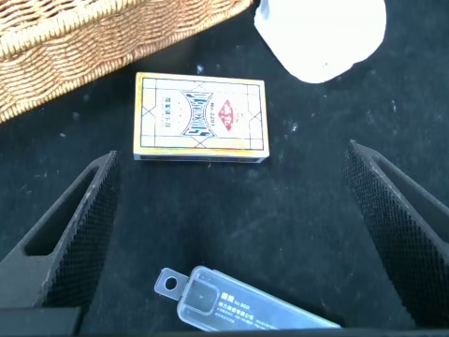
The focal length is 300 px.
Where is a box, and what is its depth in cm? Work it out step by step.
Location: (200, 112)
Opposite edges: (135, 116), (266, 119)
Span in pixels = √((266 − 135)² + (119 − 116)²) = 131 px
True span ≈ 9.4 cm
Distance = focal length × true span / span in pixels = 300 × 9.4 / 131 = 21.5 cm
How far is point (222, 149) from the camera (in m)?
0.213
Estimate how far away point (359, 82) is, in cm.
26.5
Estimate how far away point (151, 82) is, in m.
0.216
